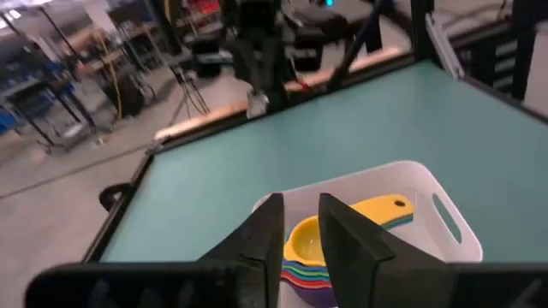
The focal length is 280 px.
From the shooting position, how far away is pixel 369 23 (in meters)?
0.59

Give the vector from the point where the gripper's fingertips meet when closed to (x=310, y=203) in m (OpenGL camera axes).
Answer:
(0.031, -0.037, -0.225)

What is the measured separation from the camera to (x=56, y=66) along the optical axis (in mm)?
3763

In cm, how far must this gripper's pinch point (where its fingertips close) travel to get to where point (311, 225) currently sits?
18.2

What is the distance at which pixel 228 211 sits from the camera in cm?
45.6

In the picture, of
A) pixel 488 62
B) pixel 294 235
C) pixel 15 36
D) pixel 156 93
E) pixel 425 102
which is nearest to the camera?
pixel 294 235

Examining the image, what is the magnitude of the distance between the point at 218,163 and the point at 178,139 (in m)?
0.22

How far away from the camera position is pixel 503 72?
2.107ft

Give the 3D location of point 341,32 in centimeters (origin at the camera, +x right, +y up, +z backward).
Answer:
(22.1, 42.6, -94.3)

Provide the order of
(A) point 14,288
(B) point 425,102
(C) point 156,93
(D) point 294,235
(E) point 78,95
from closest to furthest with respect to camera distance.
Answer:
(D) point 294,235 → (B) point 425,102 → (A) point 14,288 → (E) point 78,95 → (C) point 156,93

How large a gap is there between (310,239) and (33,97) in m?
4.76

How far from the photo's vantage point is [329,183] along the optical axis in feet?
1.06

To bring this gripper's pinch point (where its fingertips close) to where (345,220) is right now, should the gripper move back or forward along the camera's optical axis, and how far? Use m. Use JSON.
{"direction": "back", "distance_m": 0.030}

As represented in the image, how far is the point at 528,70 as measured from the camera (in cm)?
63.9

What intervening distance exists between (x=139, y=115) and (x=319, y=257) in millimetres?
4521

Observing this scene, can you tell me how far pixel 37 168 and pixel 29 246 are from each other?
79.42 inches

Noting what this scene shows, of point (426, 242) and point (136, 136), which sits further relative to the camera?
point (136, 136)

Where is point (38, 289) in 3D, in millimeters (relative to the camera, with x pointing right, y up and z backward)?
(-31, -17, -36)

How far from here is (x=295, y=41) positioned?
0.38 meters

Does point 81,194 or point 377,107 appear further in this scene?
point 81,194

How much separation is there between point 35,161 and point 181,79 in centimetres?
437.6

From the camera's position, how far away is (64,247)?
2.12 m

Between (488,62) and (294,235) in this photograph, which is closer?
(294,235)

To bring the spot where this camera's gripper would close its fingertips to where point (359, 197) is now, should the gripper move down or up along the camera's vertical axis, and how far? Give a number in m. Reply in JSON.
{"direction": "down", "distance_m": 0.028}

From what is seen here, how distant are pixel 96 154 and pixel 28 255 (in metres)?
1.57

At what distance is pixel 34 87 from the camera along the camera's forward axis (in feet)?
11.74

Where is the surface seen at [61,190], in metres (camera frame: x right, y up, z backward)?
(-2.330, -0.364, -2.973)
